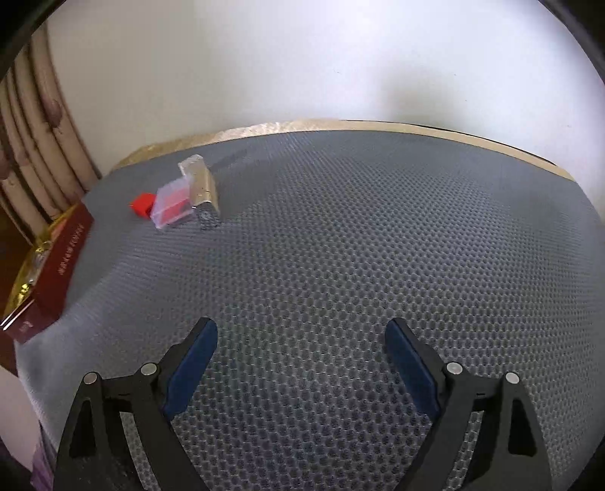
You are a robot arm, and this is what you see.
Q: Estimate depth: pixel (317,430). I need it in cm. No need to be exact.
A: 9
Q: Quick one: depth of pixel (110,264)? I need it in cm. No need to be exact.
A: 21
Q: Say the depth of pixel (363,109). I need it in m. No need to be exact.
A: 0.38
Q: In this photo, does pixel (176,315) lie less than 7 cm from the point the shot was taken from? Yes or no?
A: no
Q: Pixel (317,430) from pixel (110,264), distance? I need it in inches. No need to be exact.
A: 11
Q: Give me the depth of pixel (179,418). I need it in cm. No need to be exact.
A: 10
